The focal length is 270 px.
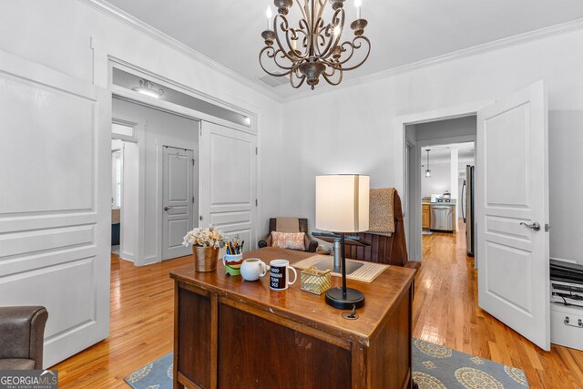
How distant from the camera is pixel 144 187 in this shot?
4.49 m

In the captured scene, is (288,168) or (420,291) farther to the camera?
(288,168)

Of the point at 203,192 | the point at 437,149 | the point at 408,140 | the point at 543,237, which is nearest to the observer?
the point at 543,237

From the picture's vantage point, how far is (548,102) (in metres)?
2.41

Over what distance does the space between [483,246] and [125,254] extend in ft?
17.5

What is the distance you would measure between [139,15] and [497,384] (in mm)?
3784

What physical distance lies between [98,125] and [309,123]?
2.58 metres

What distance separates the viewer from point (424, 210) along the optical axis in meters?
8.34

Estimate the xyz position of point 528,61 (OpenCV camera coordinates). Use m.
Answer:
(2.24, -1.25, 2.50)

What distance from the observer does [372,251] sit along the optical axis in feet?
7.88

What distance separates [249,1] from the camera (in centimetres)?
206

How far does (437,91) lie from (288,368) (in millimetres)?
3087

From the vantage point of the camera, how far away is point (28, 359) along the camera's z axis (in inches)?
45.1

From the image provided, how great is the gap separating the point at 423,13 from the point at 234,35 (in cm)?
167

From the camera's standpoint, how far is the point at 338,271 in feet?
4.86

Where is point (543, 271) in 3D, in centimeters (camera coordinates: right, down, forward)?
(191, 59, 202)

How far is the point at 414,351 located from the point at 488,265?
1.22 metres

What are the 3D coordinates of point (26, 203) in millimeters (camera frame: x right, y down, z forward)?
(-1692, 58, 1695)

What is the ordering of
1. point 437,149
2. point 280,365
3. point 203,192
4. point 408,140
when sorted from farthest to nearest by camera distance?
point 437,149 > point 408,140 > point 203,192 > point 280,365

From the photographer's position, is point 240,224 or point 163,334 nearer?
point 163,334

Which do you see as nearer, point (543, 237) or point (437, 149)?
point (543, 237)

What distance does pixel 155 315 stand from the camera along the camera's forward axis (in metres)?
2.60

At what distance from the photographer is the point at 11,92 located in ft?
5.35
